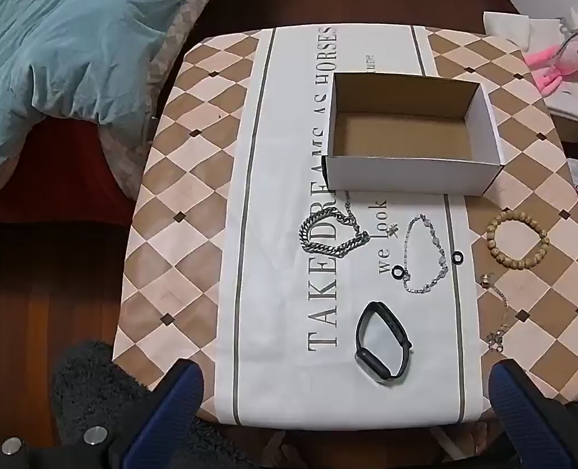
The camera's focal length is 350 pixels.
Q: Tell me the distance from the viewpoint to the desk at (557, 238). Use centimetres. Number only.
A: 32
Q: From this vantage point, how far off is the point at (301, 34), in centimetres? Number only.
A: 49
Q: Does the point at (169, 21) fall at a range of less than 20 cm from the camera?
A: Nope
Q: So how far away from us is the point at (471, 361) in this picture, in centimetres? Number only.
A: 29
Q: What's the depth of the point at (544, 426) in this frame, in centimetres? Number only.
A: 6
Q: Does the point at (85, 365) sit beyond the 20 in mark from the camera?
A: Nope
